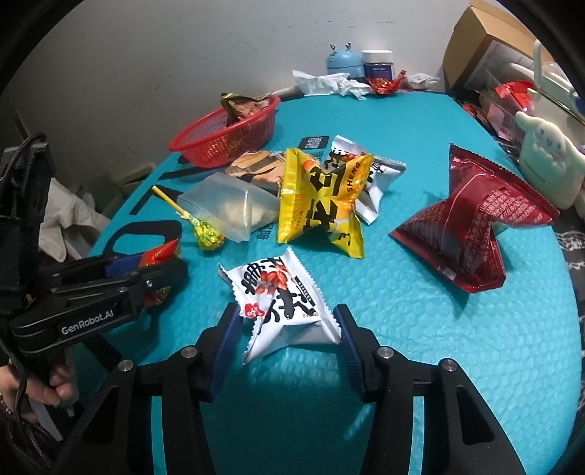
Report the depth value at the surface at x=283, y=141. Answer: 29 centimetres
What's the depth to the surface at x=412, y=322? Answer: 11 centimetres
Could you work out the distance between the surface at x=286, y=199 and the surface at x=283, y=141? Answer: 17 centimetres
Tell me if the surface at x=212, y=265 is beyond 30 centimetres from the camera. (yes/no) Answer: no
